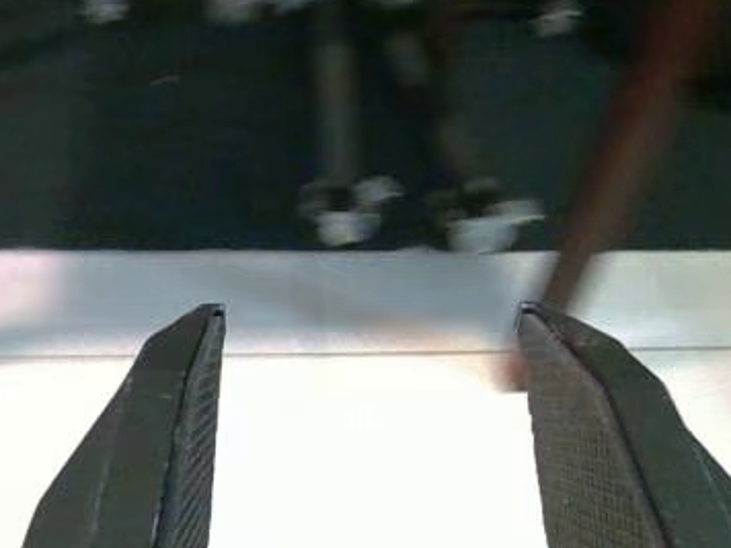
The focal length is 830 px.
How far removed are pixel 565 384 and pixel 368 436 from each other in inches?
33.27

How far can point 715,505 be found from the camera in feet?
0.25

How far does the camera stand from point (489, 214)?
1.07m

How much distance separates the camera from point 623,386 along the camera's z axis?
0.09 m

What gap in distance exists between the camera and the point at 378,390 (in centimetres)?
96.6

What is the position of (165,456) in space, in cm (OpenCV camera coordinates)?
(-1.9, 1.7, 7.7)

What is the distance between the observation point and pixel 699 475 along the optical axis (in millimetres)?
80

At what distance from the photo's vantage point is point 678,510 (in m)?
0.08

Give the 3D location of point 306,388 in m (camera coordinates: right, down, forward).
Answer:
(-0.067, 0.128, 0.953)

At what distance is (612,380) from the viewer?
0.09 metres

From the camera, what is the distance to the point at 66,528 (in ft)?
0.23

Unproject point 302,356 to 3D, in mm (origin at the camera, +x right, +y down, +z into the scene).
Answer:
(-74, 94, 984)

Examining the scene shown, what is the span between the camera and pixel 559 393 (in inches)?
3.85
